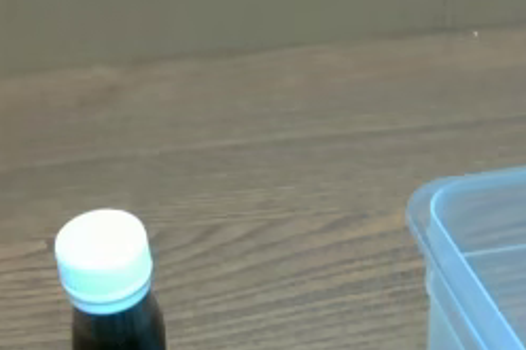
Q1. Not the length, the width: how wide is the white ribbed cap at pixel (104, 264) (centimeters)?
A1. 2.8 centimeters

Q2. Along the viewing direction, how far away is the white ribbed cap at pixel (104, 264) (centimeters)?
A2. 20.8 centimeters

